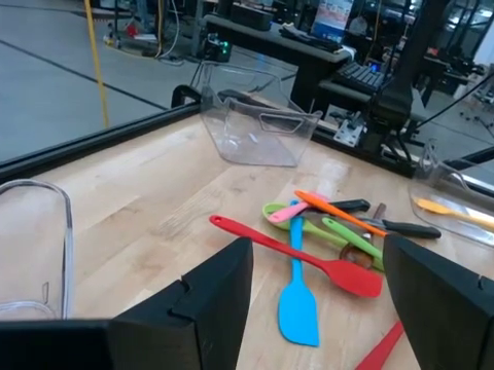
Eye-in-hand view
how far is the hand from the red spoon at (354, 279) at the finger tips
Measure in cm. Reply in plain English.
From the end effector fingertips to the red spoon at (354, 279) it is 27.6 centimetres.

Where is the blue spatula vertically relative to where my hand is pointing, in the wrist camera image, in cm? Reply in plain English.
The vertical component of the blue spatula's offset from the gripper axis, in the wrist image, is 16.6 centimetres down.

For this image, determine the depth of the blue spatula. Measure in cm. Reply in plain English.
The blue spatula appears at a camera distance of 32.5 centimetres.

